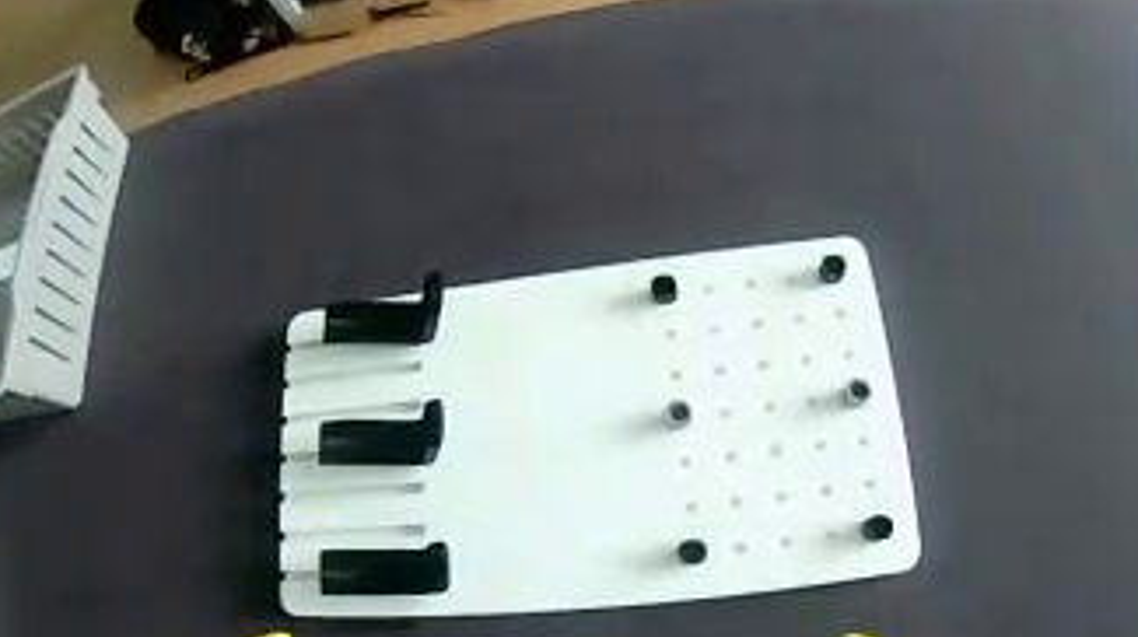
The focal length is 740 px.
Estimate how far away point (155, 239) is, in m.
0.426
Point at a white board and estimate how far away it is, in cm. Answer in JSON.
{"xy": [565, 488], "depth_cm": 32.7}
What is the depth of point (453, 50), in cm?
42.4
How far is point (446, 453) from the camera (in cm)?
34.1
